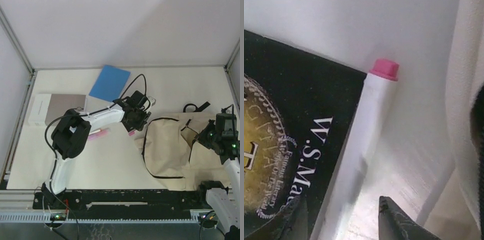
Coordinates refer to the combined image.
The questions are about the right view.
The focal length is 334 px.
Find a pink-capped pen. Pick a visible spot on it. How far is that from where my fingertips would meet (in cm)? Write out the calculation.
Where the fingertips would meet: pixel (342, 202), depth ≈ 14.9 cm
Pink-capped pen: pixel (357, 154), depth ≈ 14.8 cm
Forward = object depth - fingertip depth = 14.8 - 14.9 = -0.1 cm
Right of the fingertips ≈ 0.7 cm
Down from the fingertips ≈ -2.2 cm
Distance = √(forward² + right² + down²) = √((-0.1)² + 0.7² + (-2.2)²) = 2.3 cm
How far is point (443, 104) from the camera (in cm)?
14.6
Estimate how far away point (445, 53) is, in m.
0.14
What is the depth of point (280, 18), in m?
0.13
